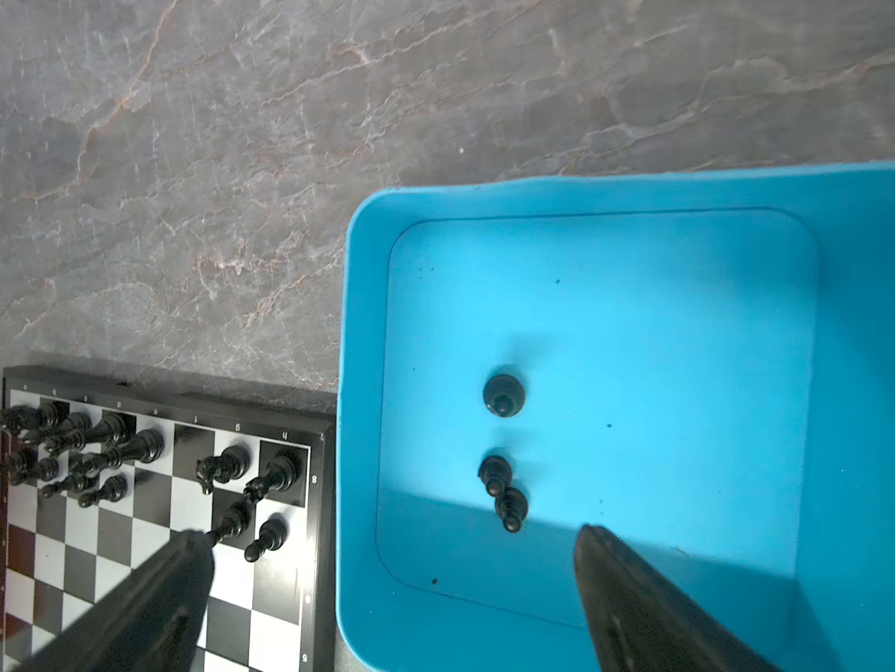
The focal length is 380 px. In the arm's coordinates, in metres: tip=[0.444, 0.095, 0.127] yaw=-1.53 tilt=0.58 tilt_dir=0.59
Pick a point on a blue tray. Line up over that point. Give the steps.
Blue tray: at (360, 344)
Going straight down, the gripper lands at: (456, 437)
Gap right in the image ≈ -0.036 m
Gap up in the image ≈ 0.047 m
Image right, in the arm's axes = (cos(yaw), sin(yaw)) = (cos(-1.53), sin(-1.53)) = (0.041, -0.999)
Image up, in the arm's axes = (-sin(yaw), cos(yaw)) = (0.999, 0.041)
Move = gap right × image right + gap up × image up = -0.036 × (0.041, -0.999) + 0.047 × (0.999, 0.041) = (0.045, 0.038) m
New position = tip + move = (0.444, 0.095) + (0.045, 0.038) = (0.489, 0.133) m
Distance to move = √(0.045² + 0.038²) = 0.059 m
Lined up before moving (within 0.02 m)? 0.059 ≥ 0.02, so no
